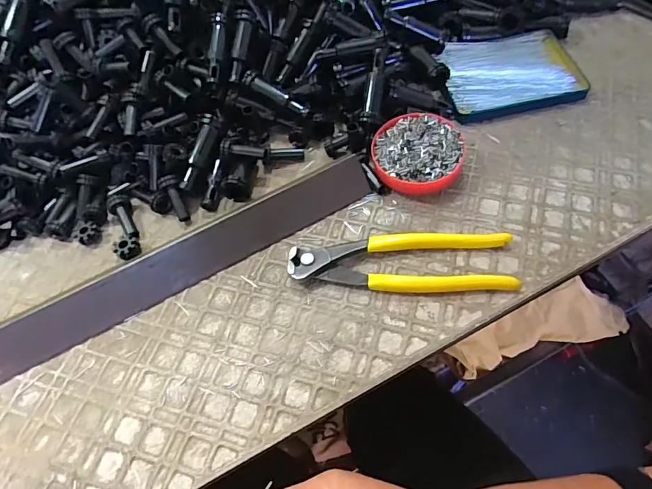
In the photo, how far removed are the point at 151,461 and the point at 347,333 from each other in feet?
0.48

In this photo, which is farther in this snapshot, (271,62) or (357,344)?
(271,62)

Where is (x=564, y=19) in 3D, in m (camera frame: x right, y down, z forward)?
(0.251, -0.237, 0.436)

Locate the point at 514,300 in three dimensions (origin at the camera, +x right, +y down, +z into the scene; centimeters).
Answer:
(13.6, 4.0, 30.3)

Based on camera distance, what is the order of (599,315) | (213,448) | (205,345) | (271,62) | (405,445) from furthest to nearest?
(599,315) > (405,445) > (271,62) > (205,345) > (213,448)

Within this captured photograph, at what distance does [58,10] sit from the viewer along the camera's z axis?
403 millimetres

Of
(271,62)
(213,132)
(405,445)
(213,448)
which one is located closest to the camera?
(213,448)

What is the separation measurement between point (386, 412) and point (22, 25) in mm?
533

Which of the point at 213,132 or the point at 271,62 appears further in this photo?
the point at 271,62

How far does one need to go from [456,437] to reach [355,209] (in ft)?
0.96

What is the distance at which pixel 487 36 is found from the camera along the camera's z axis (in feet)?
1.46

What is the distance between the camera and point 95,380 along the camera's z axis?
1.056ft

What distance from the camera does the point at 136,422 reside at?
0.30 m

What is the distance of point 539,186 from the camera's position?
353 millimetres

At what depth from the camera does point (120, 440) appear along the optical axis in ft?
0.97

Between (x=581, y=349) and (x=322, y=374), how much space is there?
86.4 centimetres

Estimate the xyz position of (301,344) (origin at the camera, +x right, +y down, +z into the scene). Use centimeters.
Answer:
(-1.7, 7.1, 31.0)

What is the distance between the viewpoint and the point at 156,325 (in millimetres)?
336

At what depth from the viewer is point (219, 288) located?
34.4 cm

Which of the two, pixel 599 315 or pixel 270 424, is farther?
pixel 599 315

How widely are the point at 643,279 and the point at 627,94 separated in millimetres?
835

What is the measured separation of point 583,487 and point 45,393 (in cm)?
35.2

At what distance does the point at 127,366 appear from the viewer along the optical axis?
323 millimetres
